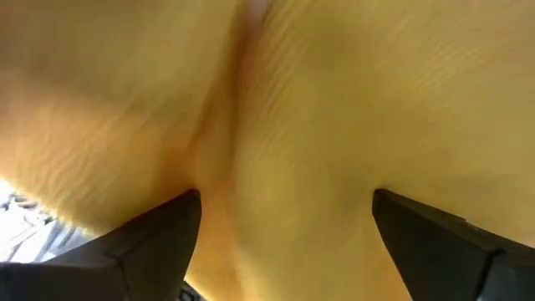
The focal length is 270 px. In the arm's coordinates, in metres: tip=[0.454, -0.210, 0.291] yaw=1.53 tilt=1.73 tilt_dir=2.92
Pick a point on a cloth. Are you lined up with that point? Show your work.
Cloth: pixel (284, 125)
Where the gripper would land, going straight down: (345, 244)
Offset right in the image ≈ 0.019 m (measured in the arm's xy plane; from this camera angle, the point appears left of the landing spot)
Offset up in the image ≈ -0.011 m (measured in the arm's xy plane; from this camera angle, the point appears above the landing spot)
Image right, in the arm's axes = (cos(yaw), sin(yaw)) = (cos(1.53), sin(1.53)) = (0.041, 0.999)
Image up, in the arm's axes = (-sin(yaw), cos(yaw)) = (-0.999, 0.041)
Move = offset right × image right + offset up × image up = 0.019 × (0.041, 0.999) + (-0.011) × (-0.999, 0.041) = (0.012, 0.019) m
Goal = tip + move = (0.454, -0.210) + (0.012, 0.019) = (0.466, -0.191) m
Length of the move = √(0.012² + 0.019²) = 0.022 m
Lined up (within 0.02 m)? 0.022 ≥ 0.02, so no
